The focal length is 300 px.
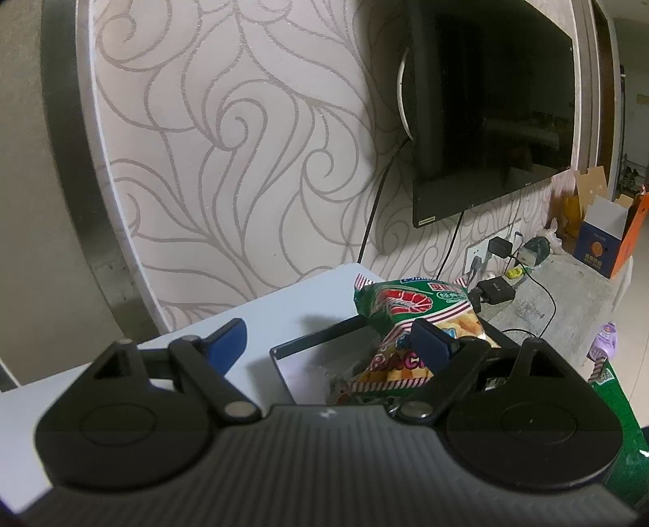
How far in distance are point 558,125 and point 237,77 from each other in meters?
0.980

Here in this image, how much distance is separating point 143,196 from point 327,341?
316 millimetres

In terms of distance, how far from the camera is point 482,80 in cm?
47.2

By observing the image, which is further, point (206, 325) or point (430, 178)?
point (430, 178)

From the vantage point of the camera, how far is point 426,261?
0.706 metres

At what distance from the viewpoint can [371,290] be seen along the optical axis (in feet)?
0.744

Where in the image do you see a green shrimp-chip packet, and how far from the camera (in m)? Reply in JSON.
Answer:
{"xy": [406, 302], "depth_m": 0.190}

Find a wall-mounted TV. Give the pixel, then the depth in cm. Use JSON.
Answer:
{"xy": [495, 110], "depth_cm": 52.3}

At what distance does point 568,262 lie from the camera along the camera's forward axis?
0.934 meters

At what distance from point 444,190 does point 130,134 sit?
1.725ft

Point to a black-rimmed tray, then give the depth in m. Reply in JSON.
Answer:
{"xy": [312, 339], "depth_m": 0.250}

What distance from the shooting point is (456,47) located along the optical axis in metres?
0.413

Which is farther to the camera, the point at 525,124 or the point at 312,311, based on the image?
the point at 525,124

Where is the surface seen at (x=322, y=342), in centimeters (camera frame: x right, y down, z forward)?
(-0.5, 8.1, 25.5)

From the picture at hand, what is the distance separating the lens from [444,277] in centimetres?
77.7

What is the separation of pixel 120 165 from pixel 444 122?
1.683ft

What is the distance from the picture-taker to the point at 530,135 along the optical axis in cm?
63.5

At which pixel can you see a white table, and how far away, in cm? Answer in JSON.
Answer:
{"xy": [270, 323], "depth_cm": 32.9}

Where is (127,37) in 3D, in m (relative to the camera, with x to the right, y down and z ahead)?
(-0.266, -0.280, 0.255)

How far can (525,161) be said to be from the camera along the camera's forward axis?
2.162ft

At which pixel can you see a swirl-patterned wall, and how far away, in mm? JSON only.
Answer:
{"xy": [243, 142], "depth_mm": 404}
